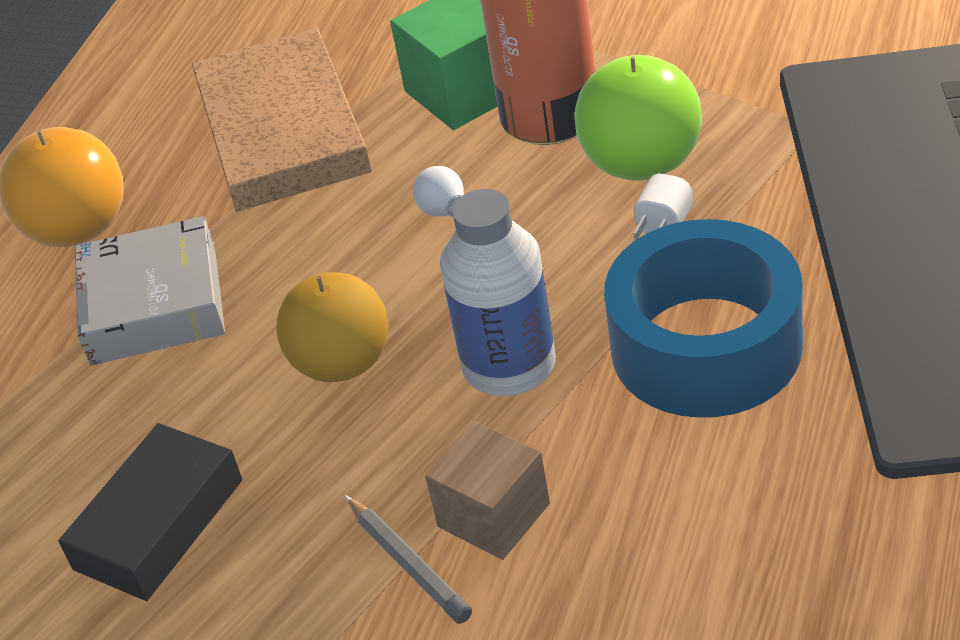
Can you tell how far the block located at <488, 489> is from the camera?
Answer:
85.8 cm
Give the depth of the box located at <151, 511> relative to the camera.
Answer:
89.8 cm
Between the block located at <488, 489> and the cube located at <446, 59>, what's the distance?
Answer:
34.7 cm
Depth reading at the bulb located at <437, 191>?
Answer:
105.2 cm
